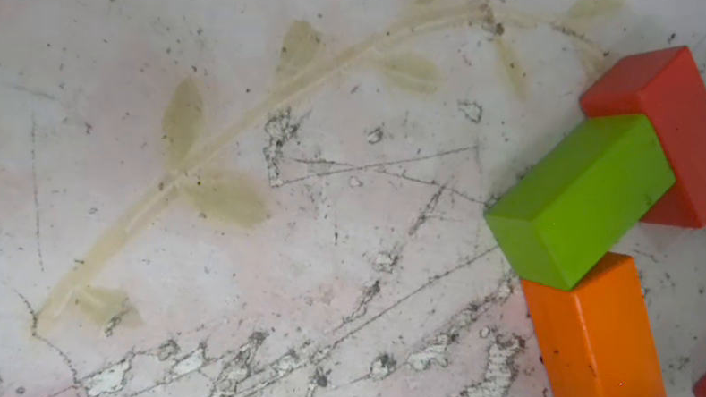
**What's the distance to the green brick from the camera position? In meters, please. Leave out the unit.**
0.211

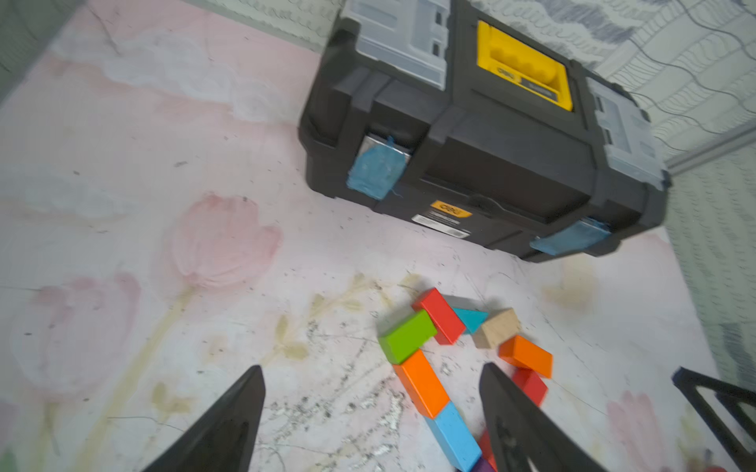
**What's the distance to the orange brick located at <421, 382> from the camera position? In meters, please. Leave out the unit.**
0.285

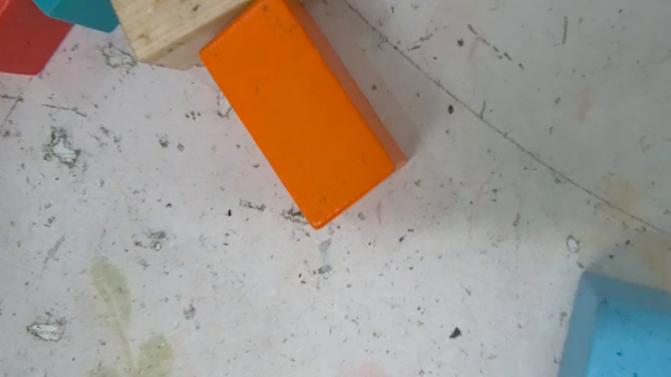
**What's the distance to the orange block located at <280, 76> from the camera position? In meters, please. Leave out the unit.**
0.155

